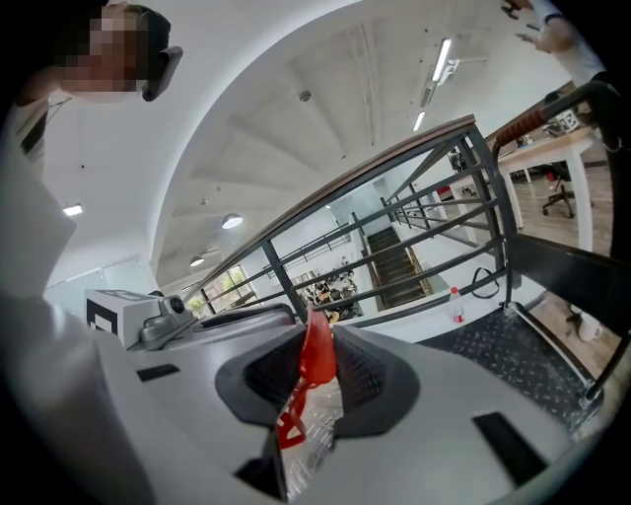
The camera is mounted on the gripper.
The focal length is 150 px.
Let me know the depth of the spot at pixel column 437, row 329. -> 55.6 cm
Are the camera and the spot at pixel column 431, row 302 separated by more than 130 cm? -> no
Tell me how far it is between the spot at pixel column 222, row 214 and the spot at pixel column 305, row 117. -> 434.1 cm
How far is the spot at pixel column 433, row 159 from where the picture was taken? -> 84.6 cm
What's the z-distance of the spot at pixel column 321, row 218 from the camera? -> 681.5 cm
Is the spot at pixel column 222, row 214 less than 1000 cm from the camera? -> yes
